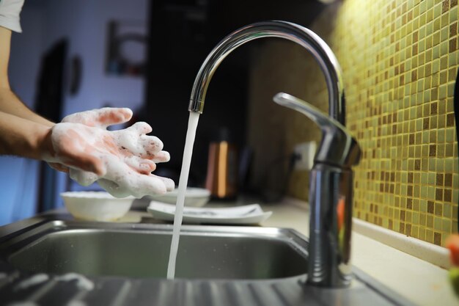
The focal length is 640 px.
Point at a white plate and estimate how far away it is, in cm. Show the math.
Location: (211, 214)
Endpoints: (147, 208), (268, 216)
Apparent span = √((268 - 147)² + (216 - 208)²) = 121 px
Real span ≈ 21.3 cm
Depth = focal length · real span / apparent span = 640 · 21.3 / 121 = 112.7 cm
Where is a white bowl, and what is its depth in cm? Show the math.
Location: (96, 205)
Endpoints: (64, 202), (130, 208)
Apparent span = √((130 - 64)² + (208 - 202)²) = 66 px
Real span ≈ 11.0 cm
Depth = focal length · real span / apparent span = 640 · 11.0 / 66 = 106.7 cm
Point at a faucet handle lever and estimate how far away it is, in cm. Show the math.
Location: (331, 131)
Endpoints: (284, 92), (356, 164)
Apparent span = √((356 - 284)² + (164 - 92)²) = 102 px
Real span ≈ 11.6 cm
Depth = focal length · real span / apparent span = 640 · 11.6 / 102 = 72.8 cm
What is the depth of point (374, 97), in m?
1.06
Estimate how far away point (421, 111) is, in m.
0.91
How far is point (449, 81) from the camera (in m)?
0.85
